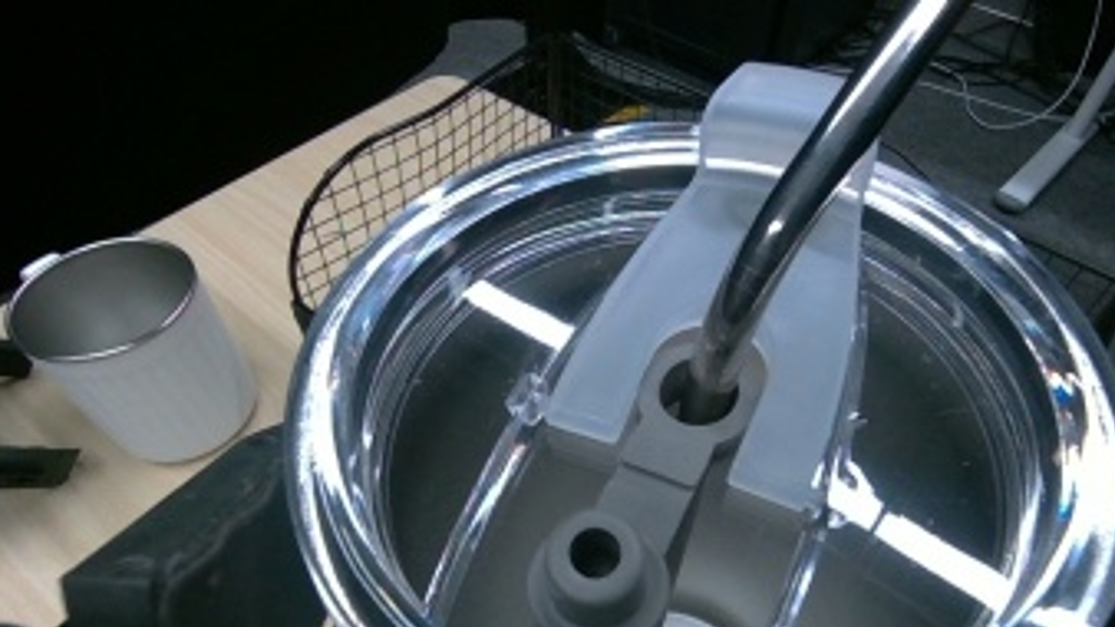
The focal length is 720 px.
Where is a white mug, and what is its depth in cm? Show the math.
Position in the image: (113, 321)
Endpoints: (74, 251), (188, 456)
Apparent size = sqrt((188 - 74)^2 + (456 - 251)^2) = 235 px
Actual size: about 12.2 cm
Depth = focal length * actual size / apparent size = 720 * 12.2 / 235 = 37.4 cm
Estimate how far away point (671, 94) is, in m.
1.757
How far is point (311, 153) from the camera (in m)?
0.596
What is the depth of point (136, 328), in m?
0.403
